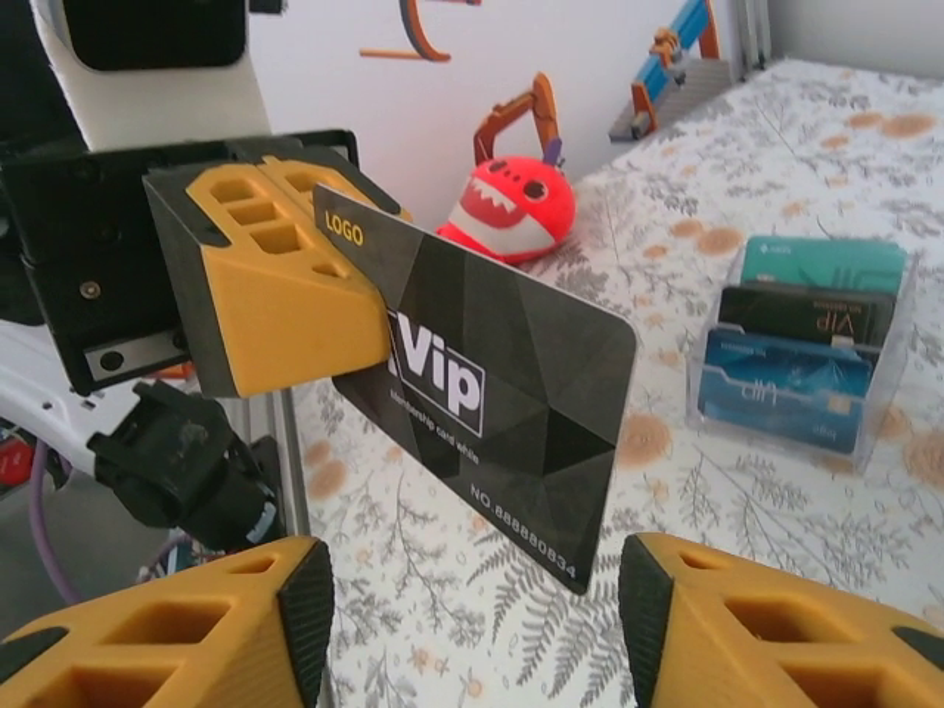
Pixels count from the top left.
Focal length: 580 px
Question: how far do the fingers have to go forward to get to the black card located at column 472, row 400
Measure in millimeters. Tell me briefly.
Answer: Around 23mm forward.

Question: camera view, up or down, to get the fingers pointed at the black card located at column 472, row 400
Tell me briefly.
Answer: I'd say up.

